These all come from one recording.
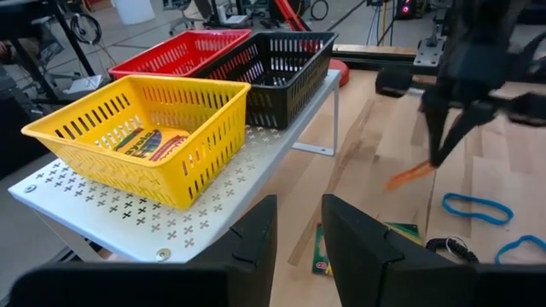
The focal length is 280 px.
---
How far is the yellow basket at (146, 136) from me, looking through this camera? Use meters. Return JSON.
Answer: {"answer_m": 0.271}
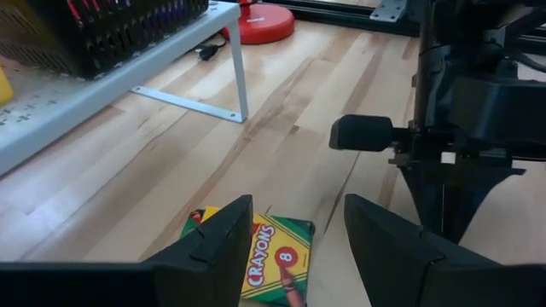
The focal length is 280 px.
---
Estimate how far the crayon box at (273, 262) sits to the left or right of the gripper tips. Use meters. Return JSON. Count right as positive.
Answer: {"right_m": -0.012}
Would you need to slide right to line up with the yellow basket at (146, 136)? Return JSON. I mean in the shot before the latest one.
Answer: {"answer": false}
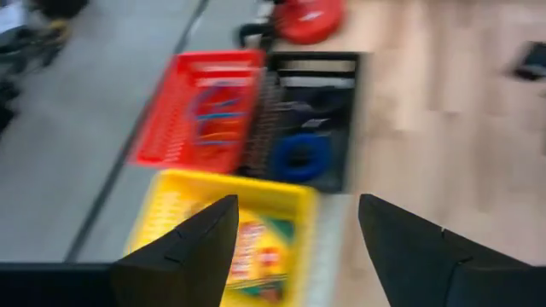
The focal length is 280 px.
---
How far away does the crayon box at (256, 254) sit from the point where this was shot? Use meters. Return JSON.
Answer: {"answer_m": 0.260}
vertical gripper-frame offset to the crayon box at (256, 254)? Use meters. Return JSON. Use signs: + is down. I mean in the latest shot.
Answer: {"down_m": 0.120}
